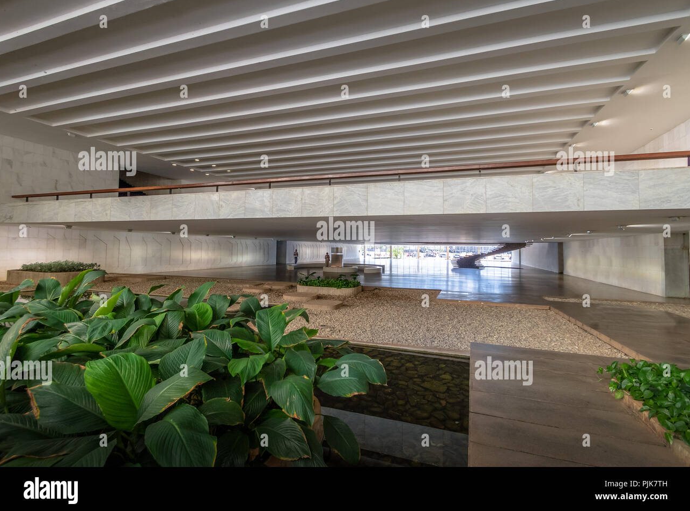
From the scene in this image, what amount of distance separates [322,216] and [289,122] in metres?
3.82

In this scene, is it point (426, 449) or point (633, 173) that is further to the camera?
point (633, 173)

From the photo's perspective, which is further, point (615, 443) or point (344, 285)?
point (344, 285)

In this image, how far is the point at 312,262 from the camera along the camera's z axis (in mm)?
31114

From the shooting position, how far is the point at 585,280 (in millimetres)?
14713

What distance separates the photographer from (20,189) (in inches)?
489

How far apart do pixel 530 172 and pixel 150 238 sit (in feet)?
63.2

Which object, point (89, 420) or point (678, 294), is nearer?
point (89, 420)

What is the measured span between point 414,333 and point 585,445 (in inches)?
144

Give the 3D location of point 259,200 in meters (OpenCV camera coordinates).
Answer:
(-2.11, -1.36, 7.59)

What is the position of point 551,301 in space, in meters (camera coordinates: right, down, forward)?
(5.75, 1.28, 8.51)

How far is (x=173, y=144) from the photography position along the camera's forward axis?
37.9 feet

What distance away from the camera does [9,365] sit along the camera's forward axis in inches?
44.6

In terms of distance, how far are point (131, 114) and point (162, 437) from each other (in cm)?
1051

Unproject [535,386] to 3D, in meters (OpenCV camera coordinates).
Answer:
(1.86, 1.28, 2.99)

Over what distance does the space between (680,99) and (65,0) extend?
1220cm

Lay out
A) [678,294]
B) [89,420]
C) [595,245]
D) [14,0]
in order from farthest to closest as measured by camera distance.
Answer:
1. [595,245]
2. [678,294]
3. [14,0]
4. [89,420]

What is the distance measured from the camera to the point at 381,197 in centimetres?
676

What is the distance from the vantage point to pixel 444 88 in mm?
7048

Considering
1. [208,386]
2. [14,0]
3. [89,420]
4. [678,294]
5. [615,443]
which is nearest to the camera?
[89,420]

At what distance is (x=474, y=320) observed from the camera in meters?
6.58

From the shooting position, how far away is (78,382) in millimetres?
1151

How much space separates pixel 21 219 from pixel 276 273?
10.4 m
